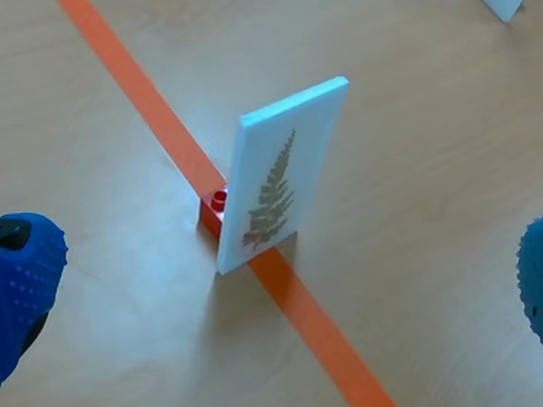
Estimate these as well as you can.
need distance the spot at pixel (489, 296) to the card seen at (279, 191)
Around 143mm.
When you look at this picture and think about how far things are from the camera, which would you say is nearer, the spot at pixel (313, 3) or the card seen at (279, 191)?
The card seen at (279, 191).
Tell me: the spot at pixel (124, 148) or the spot at pixel (421, 129), which is nearer the camera?
The spot at pixel (124, 148).
Let me know the depth of the spot at pixel (321, 216).
Around 337mm.
